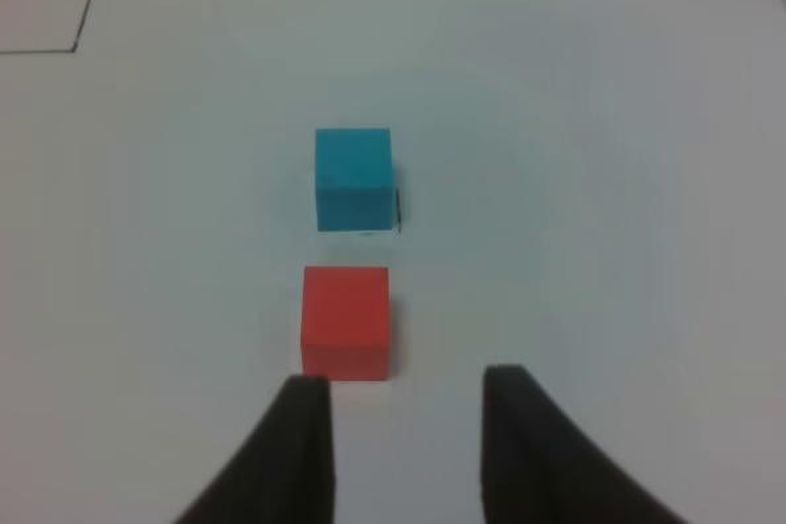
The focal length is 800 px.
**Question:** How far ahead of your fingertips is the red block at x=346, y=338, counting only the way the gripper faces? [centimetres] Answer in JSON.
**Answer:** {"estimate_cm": 21.0}

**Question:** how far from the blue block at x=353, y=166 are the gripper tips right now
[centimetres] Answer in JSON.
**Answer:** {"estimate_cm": 30.4}

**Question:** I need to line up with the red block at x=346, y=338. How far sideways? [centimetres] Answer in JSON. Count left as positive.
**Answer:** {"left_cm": 0.8}

